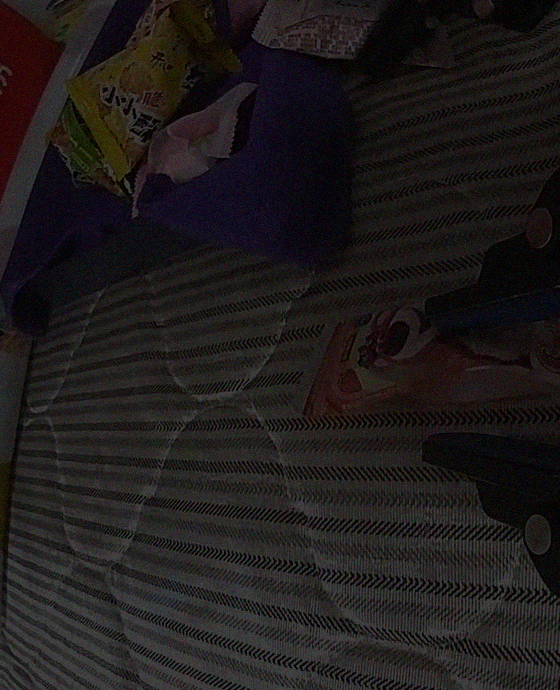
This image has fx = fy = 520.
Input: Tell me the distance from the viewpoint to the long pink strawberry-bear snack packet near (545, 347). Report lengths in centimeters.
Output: 11.8 centimetres
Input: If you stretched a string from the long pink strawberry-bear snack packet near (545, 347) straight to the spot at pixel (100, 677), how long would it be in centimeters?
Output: 22.3 centimetres
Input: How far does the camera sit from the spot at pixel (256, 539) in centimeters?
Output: 16.4 centimetres
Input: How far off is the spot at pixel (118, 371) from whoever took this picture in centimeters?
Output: 24.0 centimetres
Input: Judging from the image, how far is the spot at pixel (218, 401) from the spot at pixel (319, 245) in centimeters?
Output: 6.9 centimetres
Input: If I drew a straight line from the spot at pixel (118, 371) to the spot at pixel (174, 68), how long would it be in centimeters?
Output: 14.4 centimetres
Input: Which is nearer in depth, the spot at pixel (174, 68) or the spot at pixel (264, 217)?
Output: The spot at pixel (264, 217)
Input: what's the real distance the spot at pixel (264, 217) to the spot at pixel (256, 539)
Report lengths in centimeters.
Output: 10.6 centimetres
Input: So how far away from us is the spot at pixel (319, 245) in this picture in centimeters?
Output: 17.5 centimetres
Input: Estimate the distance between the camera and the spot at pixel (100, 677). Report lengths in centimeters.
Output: 19.2 centimetres
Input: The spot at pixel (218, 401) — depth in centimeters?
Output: 19.6 centimetres
